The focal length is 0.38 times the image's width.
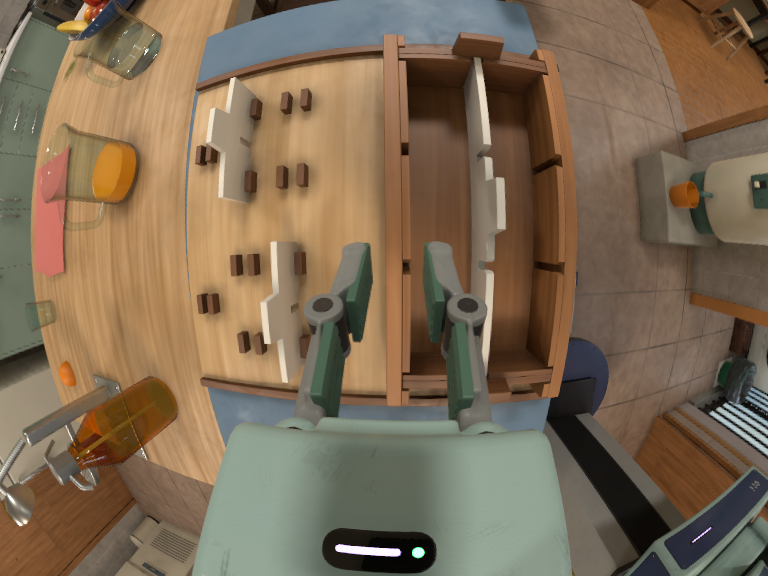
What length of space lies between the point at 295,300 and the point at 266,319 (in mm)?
61

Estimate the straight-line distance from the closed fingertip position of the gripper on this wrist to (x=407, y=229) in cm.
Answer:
7.6

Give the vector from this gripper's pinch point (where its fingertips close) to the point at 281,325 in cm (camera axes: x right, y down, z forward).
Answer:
(-9.4, 3.6, 10.2)

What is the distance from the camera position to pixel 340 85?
0.249 metres

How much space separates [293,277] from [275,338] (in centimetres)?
6.7

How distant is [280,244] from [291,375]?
0.396ft

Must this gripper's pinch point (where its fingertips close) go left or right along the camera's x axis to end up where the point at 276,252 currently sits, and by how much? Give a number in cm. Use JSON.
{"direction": "left", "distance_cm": 9.5}

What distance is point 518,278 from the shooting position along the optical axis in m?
0.250

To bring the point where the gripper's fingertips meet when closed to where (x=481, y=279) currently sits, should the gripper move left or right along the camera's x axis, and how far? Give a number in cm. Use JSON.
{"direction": "right", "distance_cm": 6.9}

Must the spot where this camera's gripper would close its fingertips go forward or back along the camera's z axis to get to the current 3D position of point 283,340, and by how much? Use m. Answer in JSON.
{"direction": "forward", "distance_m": 0.105}

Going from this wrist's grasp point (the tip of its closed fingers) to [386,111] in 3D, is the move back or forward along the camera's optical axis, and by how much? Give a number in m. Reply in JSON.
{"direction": "forward", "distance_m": 0.053}

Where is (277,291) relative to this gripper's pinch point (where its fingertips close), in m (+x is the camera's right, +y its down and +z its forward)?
(-0.096, 0.007, 0.098)

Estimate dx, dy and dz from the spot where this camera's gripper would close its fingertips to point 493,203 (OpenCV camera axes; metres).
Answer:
(0.067, -0.052, 0.042)

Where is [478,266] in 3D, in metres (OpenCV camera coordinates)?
(0.076, -0.017, 0.227)

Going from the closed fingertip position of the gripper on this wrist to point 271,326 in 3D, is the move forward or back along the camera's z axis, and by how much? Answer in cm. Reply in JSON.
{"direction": "forward", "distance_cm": 8.2}

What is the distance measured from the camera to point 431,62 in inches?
7.28

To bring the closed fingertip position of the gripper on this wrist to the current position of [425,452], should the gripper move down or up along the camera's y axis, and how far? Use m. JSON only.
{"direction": "down", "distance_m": 0.035}

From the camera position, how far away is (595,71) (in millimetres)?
869

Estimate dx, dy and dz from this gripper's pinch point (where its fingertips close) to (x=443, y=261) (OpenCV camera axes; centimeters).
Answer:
(2.0, -0.8, -1.2)

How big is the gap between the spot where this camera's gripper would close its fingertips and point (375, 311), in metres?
0.149
